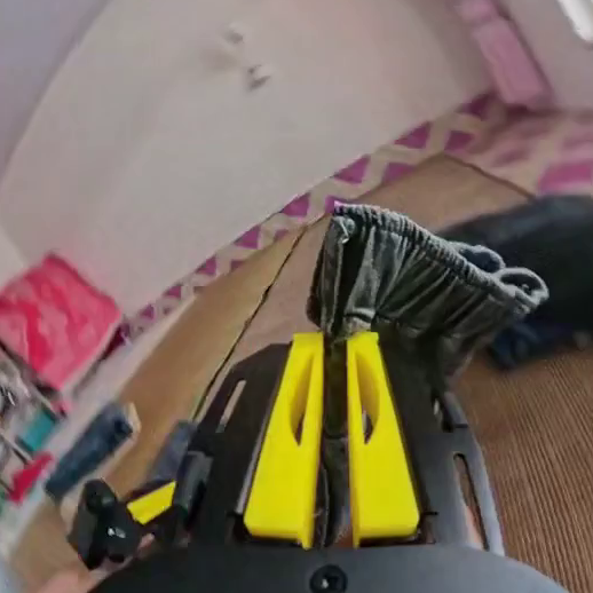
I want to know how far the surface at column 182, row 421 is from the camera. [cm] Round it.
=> Approximately 77cm.
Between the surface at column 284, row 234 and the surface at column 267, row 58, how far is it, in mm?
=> Approximately 1060mm.
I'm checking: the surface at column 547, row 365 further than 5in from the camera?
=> Yes.
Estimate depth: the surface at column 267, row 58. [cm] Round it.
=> Approximately 158cm.
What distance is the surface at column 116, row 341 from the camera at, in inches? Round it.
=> Approximately 103in.
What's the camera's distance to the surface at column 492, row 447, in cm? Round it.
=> Approximately 28cm.
